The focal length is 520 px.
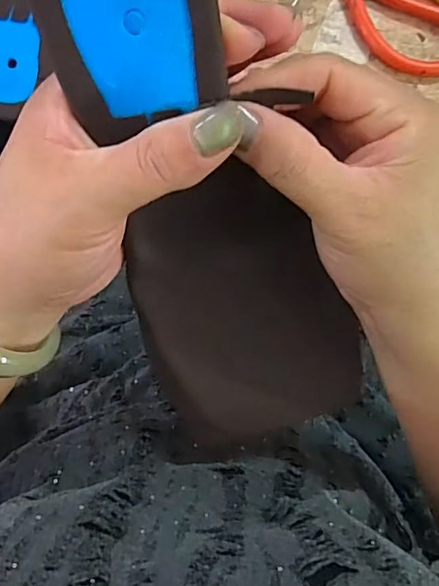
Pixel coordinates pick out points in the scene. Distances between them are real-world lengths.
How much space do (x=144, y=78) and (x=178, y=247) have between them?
8.3 centimetres

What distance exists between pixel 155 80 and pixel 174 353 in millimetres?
133

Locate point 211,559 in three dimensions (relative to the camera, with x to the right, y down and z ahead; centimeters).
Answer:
(-0.4, 10.9, 22.0)

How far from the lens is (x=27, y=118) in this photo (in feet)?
0.591

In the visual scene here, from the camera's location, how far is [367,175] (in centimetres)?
18.8

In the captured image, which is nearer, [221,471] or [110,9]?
[110,9]

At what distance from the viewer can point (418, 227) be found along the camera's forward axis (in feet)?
0.630

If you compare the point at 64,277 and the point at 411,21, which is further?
the point at 411,21

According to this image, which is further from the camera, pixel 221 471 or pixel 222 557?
pixel 221 471

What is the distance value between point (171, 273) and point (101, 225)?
69mm

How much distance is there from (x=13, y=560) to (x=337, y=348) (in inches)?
6.63

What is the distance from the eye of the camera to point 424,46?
0.368m

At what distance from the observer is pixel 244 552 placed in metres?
0.225

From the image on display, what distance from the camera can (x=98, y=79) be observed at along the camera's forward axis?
171 mm

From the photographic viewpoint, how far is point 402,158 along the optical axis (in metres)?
0.190

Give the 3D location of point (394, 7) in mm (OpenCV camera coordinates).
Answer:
(124, -203, 368)

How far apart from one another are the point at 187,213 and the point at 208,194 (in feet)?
0.042

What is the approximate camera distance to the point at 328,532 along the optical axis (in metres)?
0.238

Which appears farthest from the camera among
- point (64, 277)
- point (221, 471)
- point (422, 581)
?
point (221, 471)

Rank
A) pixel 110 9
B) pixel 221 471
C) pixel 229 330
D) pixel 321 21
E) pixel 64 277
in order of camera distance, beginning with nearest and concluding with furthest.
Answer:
pixel 110 9 → pixel 64 277 → pixel 229 330 → pixel 221 471 → pixel 321 21

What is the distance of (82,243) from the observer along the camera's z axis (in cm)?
17.8

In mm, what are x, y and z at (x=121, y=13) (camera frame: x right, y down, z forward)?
(-31, -88, 161)
